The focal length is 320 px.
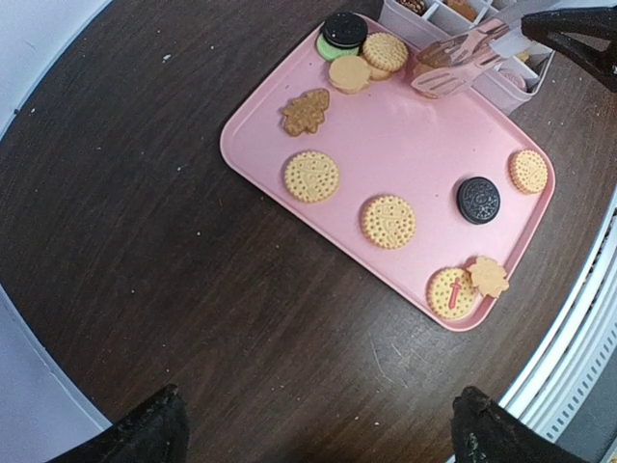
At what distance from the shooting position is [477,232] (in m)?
0.292

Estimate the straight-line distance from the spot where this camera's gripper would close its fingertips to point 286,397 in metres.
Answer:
0.215

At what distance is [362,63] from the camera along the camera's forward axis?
0.284m

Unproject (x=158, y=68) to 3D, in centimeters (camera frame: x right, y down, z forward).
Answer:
(-17.9, -19.4, 30.2)

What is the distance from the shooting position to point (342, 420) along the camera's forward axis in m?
0.283

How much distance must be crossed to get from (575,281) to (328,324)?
0.290 metres

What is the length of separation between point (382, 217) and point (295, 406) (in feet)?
0.639

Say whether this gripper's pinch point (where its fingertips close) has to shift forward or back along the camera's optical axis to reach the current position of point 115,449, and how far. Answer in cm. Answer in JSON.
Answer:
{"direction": "back", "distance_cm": 3.9}

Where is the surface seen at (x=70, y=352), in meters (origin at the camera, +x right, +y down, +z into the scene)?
(-0.280, 0.126, 0.282)

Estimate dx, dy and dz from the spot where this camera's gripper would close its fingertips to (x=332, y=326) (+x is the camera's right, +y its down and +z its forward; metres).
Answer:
(0.012, 0.024, 0.195)

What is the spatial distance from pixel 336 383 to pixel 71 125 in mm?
415

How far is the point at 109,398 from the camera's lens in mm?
279

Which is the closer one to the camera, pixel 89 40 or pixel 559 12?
pixel 559 12

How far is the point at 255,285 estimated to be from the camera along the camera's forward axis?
0.289 m

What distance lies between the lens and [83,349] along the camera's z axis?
0.282 metres

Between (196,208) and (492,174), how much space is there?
29.6 centimetres

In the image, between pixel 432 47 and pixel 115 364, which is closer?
pixel 432 47

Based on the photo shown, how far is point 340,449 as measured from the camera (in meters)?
0.281

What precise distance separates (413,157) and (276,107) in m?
0.141

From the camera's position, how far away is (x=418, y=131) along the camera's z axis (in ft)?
0.973

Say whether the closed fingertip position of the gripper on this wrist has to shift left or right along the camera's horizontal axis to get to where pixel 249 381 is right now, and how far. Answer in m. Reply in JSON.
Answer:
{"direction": "left", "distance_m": 0.065}

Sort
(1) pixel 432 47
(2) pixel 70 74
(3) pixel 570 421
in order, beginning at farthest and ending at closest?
(2) pixel 70 74
(3) pixel 570 421
(1) pixel 432 47

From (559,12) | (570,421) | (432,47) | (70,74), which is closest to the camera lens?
(559,12)

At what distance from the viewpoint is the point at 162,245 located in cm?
29.0

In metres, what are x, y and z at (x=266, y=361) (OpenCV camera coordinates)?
(-0.047, 0.111, 0.285)

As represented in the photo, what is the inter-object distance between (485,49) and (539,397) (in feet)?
1.179

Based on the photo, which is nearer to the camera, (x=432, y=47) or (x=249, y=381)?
(x=432, y=47)
